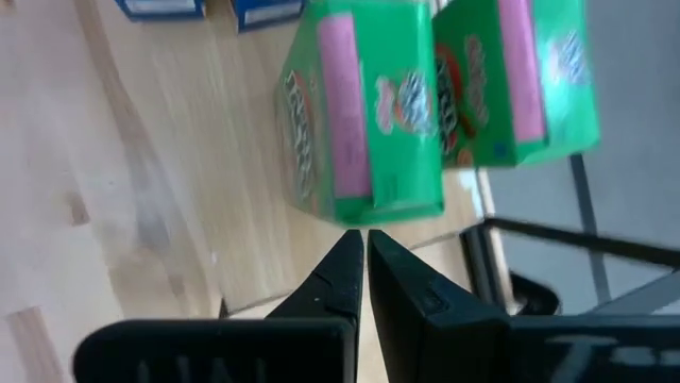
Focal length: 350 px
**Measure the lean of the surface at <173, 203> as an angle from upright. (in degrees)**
90

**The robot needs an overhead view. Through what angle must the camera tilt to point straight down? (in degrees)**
15

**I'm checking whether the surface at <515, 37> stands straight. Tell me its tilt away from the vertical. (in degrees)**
63

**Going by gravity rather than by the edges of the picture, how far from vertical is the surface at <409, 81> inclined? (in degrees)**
86

